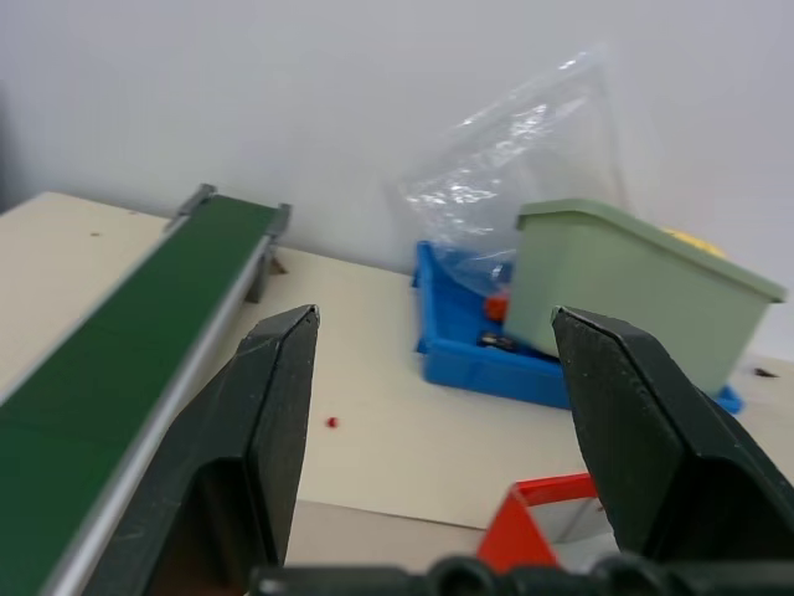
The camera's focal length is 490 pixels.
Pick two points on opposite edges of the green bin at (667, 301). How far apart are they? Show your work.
Real size ≈ 26.9 cm
Opposite edges: (517, 263), (756, 324)
Apparent size = √((756 − 517)² + (324 − 263)²) = 247 px
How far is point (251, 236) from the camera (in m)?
0.54
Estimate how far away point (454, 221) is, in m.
0.62
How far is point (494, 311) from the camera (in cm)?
61.1
